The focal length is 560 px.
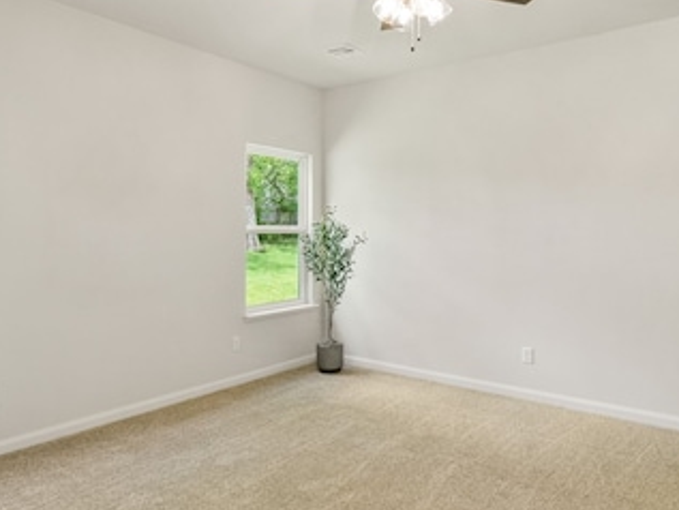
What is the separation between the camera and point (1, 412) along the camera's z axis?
10.7ft

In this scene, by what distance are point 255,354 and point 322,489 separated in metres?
2.15

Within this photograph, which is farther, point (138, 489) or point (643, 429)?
point (643, 429)

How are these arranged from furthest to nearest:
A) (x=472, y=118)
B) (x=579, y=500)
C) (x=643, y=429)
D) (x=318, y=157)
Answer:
1. (x=318, y=157)
2. (x=472, y=118)
3. (x=643, y=429)
4. (x=579, y=500)

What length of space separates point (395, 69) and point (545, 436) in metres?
3.13

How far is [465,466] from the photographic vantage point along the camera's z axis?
3187 millimetres

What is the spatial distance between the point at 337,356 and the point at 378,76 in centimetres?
259

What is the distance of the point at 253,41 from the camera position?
13.4 ft

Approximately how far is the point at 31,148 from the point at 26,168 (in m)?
0.12

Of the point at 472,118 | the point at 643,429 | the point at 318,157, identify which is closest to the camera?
the point at 643,429

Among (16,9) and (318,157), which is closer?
(16,9)

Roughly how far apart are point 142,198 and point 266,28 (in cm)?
148

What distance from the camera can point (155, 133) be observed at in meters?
4.02

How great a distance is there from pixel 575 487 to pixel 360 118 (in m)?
3.54

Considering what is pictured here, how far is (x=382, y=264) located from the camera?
5.15 meters

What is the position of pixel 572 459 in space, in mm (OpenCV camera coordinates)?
(1342, 1170, 3286)

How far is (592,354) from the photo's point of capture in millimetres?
4108

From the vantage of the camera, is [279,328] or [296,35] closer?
[296,35]

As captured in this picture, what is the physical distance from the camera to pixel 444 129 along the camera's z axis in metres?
4.75

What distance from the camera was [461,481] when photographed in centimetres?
300

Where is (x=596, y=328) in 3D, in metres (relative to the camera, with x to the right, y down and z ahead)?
(1.86, 0.52, 4.08)

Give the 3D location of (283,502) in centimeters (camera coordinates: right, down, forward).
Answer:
(-27, 118, 274)

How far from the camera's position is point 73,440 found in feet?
11.5
